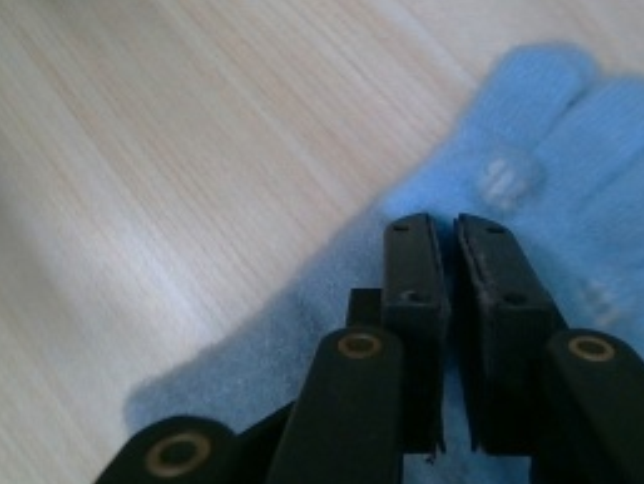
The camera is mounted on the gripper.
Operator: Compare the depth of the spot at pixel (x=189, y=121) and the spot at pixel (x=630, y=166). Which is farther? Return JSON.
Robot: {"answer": "spot at pixel (x=189, y=121)"}
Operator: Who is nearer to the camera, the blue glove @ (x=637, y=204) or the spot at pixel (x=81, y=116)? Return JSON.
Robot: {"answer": "blue glove @ (x=637, y=204)"}
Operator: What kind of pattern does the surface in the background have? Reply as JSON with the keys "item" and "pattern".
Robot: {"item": "background surface", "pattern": "streaky wood grain"}
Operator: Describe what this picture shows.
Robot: A black two-fingered gripper is held over a blue knitted glove lying on a pale wooden surface.
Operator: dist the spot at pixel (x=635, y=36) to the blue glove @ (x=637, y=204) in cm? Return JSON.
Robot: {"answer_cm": 4.5}
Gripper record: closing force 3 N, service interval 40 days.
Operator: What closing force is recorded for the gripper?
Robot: The recorded closing force is 3 N.
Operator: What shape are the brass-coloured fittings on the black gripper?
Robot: They are round, like small rings.
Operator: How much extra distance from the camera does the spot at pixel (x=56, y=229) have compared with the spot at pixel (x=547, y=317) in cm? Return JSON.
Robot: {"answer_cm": 8.0}
